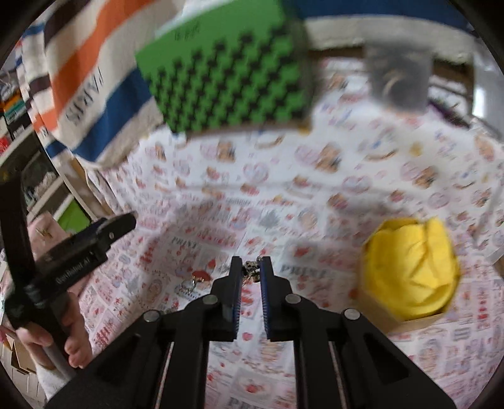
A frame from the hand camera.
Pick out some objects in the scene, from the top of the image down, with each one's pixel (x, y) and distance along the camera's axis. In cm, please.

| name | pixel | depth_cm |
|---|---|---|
| silver ring | [186, 289] | 22.4 |
| cardboard box | [377, 313] | 13.0 |

